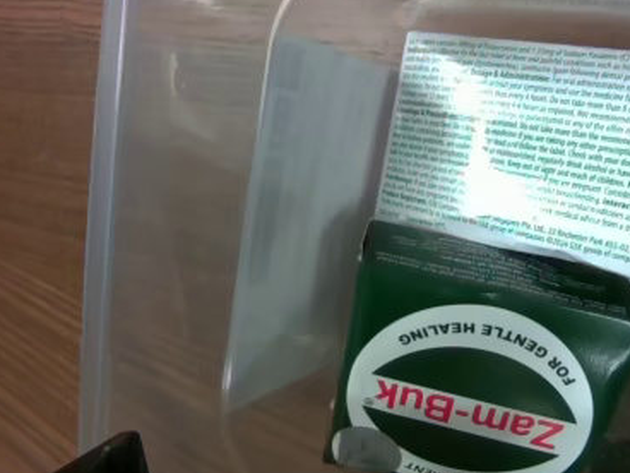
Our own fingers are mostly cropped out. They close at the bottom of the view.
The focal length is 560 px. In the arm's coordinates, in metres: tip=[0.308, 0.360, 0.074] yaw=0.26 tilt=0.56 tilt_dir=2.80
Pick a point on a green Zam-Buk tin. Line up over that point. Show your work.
Green Zam-Buk tin: at (500, 335)
Spot straight below the gripper: (513, 340)
Gap right in the picture ≈ 0.010 m, after correcting for the viewing angle (in raw pixels, the point is left of the landing spot)
Gap up in the picture ≈ 0.016 m
Picture right, in the arm's axes = (cos(yaw), sin(yaw)) = (cos(0.26), sin(0.26)) = (0.966, 0.257)
Picture up, in the arm's axes = (-sin(yaw), cos(yaw)) = (-0.257, 0.966)
Move = gap right × picture right + gap up × picture up = 0.010 × (0.966, 0.257) + 0.016 × (-0.257, 0.966) = (0.006, 0.018) m
Target = tip + move = (0.308, 0.360) + (0.006, 0.018) = (0.314, 0.378) m
Distance to move = √(0.006² + 0.018²) = 0.019 m
Lined up before moving (within 0.02 m)? 0.019 < 0.02, so yes
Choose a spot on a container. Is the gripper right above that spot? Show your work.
Container: at (238, 149)
Spot straight below the gripper: (513, 340)
Gap right in the picture ≈ -0.107 m
Gap up in the picture ≈ 0.061 m
Picture right, in the arm's axes = (cos(yaw), sin(yaw)) = (cos(0.26), sin(0.26)) = (0.966, 0.257)
Picture up, in the arm's axes = (-sin(yaw), cos(yaw)) = (-0.257, 0.966)
Move = gap right × picture right + gap up × picture up = -0.107 × (0.966, 0.257) + 0.061 × (-0.257, 0.966) = (-0.119, 0.031) m
Target = tip + move = (0.308, 0.360) + (-0.119, 0.031) = (0.189, 0.391) m
Distance to move = √((-0.119)² + 0.031²) = 0.123 m
Lined up (within 0.02 m)? 0.123 ≥ 0.02, so no
